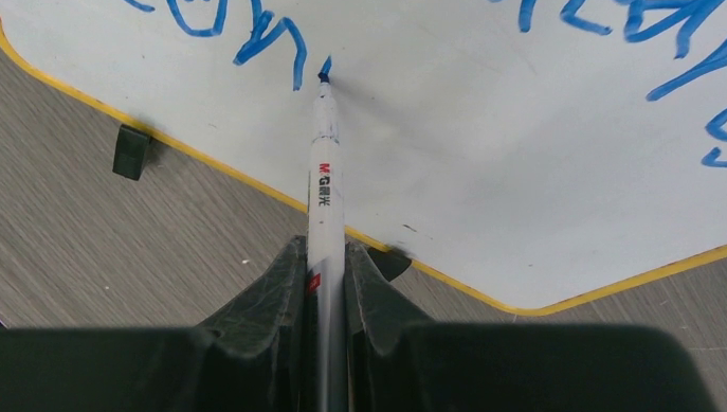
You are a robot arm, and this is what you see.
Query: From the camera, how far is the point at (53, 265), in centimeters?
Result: 24.0 centimeters
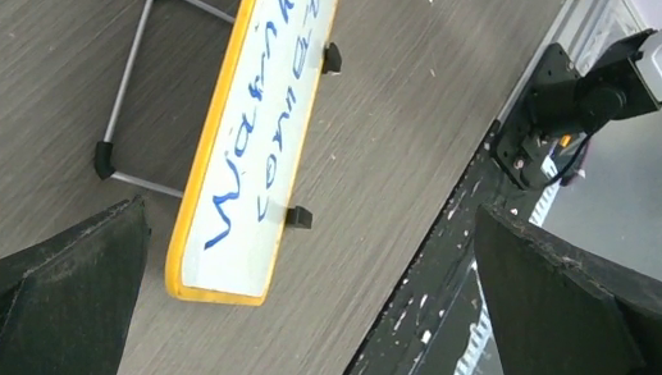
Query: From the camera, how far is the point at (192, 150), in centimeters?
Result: 41.8 centimeters
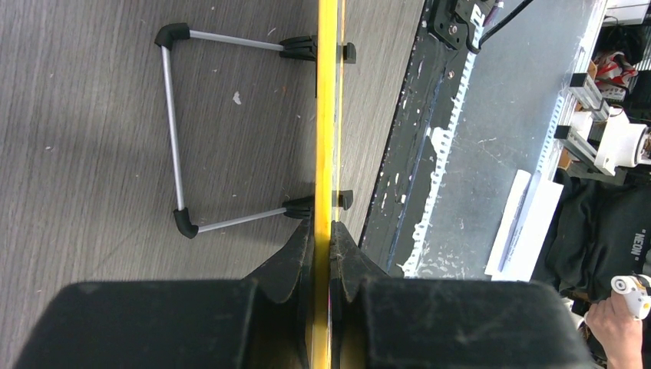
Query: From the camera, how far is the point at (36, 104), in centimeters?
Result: 19.9 centimeters
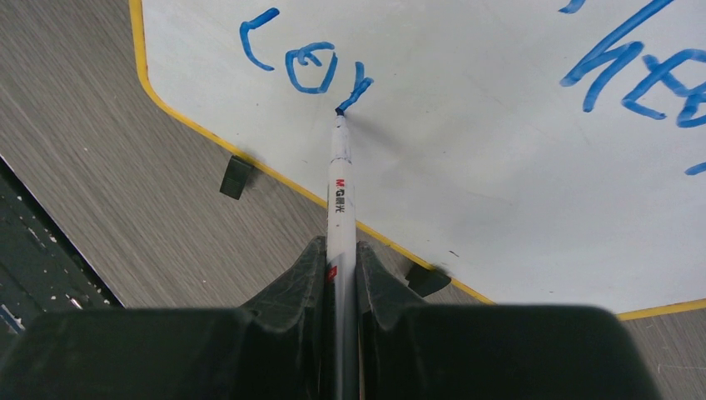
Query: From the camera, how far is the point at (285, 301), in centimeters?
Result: 8.3 centimeters
